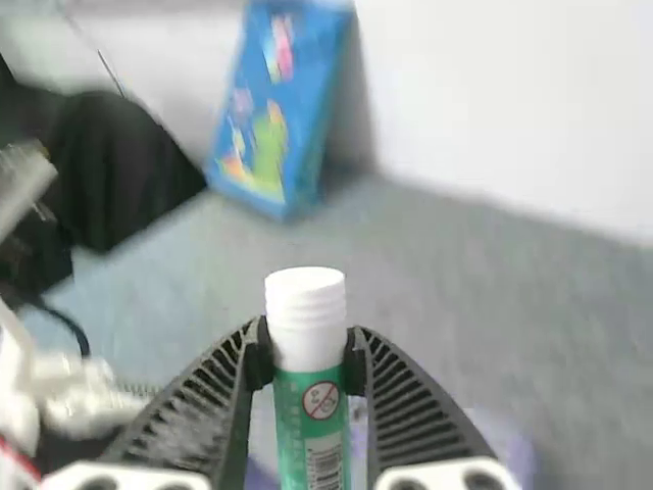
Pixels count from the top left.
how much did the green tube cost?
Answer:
Can't tell the price from the photo
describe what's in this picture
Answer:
A black ribbed two-finger gripper is around a green tube with a white cap, with a grey surface, a blue box with colourful pictures, some dark and white items and a white wall blurred behind it.
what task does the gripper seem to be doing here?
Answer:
Gripping a white-capped green tube
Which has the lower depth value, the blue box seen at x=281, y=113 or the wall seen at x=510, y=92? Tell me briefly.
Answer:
The wall, by the look of it.
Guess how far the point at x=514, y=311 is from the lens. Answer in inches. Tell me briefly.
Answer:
Around 16.9 inches.
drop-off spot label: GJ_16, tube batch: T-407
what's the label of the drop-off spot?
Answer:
The drop-off spot is labelled GJ_16.
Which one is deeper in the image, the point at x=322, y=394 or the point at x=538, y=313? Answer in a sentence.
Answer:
The point at x=538, y=313 lies farther out.
